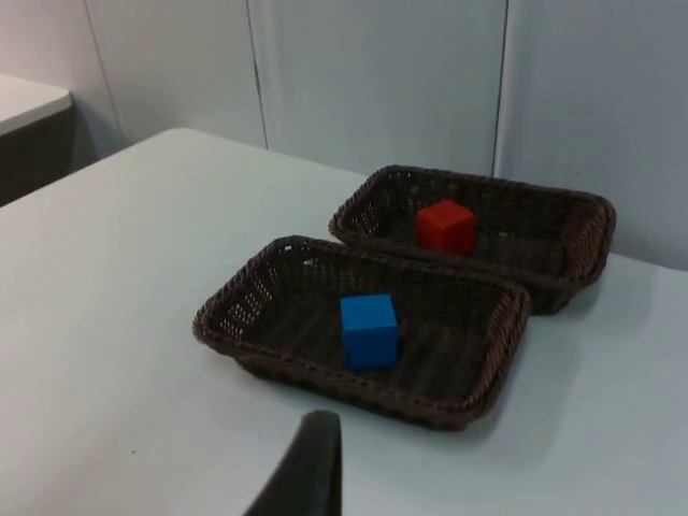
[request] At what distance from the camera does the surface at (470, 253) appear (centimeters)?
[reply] Approx. 76.4 cm
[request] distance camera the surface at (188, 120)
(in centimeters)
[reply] Approx. 116.7 cm
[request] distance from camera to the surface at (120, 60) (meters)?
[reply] Approx. 1.194 m
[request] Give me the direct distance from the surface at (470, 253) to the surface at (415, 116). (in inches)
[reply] Approx. 9.0 in
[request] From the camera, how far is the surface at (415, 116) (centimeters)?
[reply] Approx. 88.3 cm
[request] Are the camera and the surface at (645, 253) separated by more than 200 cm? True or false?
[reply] False
